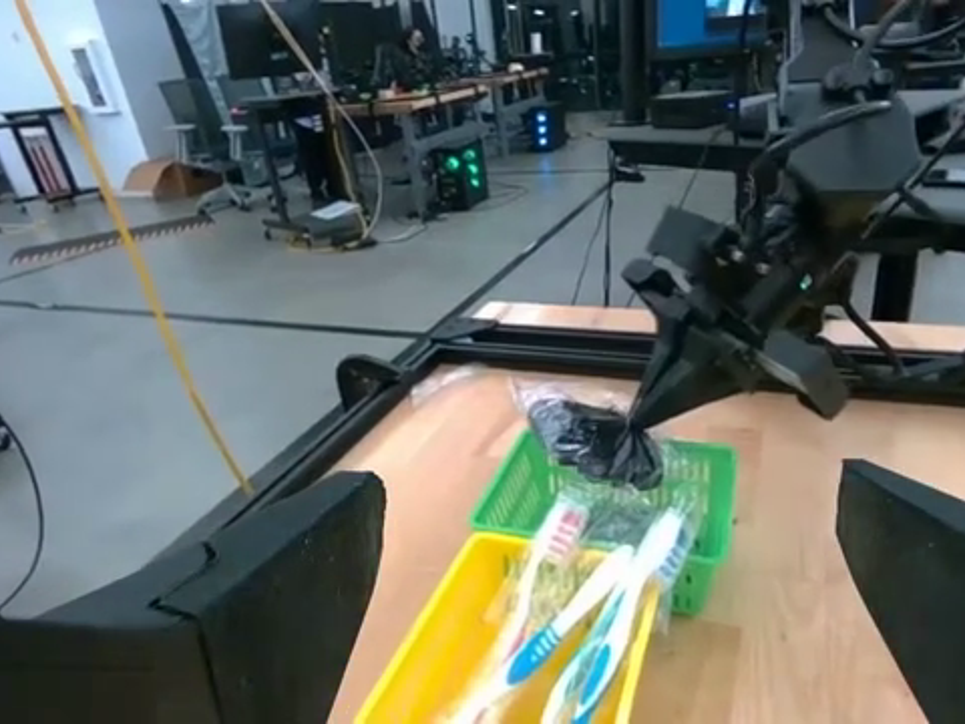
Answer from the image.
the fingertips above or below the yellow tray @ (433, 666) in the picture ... above
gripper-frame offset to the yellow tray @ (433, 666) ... left: 0.07 m; down: 0.20 m; forward: 0.16 m
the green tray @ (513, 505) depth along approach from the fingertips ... 0.29 m
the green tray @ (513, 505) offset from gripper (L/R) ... left: 0.03 m
